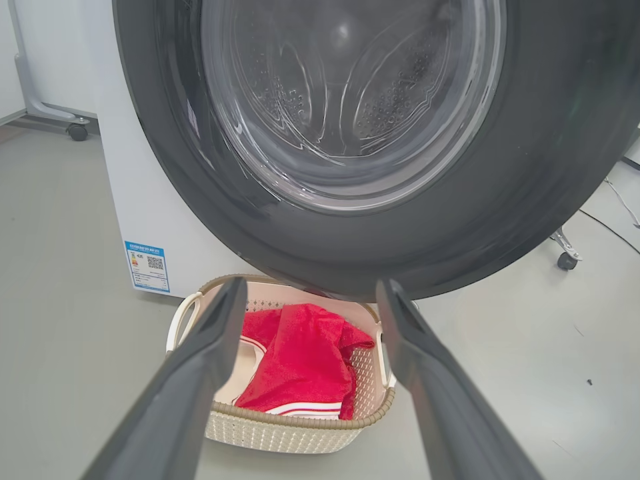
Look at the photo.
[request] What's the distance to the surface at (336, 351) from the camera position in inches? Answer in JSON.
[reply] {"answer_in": 18.3}
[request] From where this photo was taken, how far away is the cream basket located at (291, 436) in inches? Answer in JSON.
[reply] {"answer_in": 14.9}
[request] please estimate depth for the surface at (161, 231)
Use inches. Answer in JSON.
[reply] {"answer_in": 20.3}
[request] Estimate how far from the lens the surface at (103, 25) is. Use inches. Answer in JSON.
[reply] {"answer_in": 14.5}
